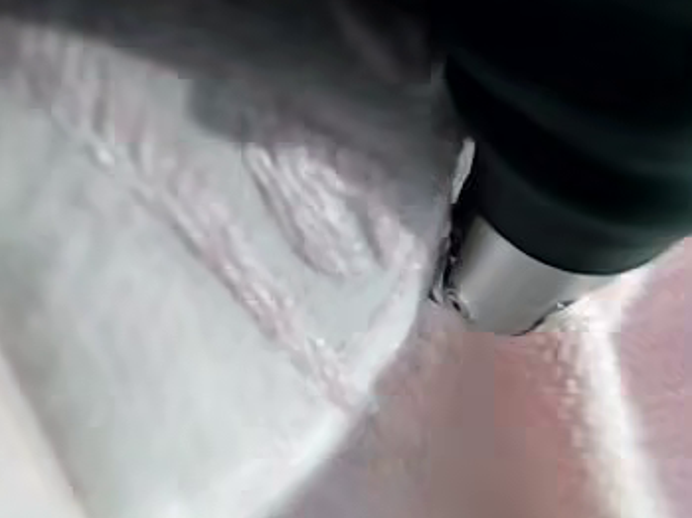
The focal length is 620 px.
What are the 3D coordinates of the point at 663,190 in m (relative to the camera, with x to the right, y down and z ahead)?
(0.036, -0.008, 0.072)

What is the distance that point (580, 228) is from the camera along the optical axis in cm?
7.8

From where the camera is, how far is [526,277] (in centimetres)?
8.2

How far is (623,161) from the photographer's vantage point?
0.069m

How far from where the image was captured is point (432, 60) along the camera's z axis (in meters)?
0.093

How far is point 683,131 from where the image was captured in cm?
6.3

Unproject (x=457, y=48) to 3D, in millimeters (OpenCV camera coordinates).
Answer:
(14, -26, 75)

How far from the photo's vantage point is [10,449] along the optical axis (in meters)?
0.117

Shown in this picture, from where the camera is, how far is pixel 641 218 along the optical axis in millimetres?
75

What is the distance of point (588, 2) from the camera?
0.061 m

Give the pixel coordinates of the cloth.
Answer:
(167,291)
